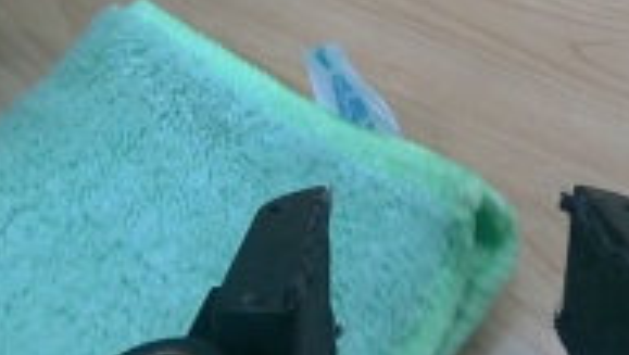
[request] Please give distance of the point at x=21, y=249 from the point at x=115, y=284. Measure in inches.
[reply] 1.0
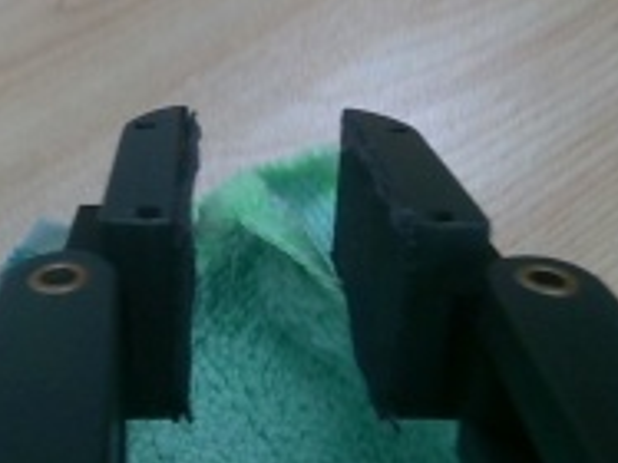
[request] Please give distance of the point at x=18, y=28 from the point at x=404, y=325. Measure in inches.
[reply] 4.6
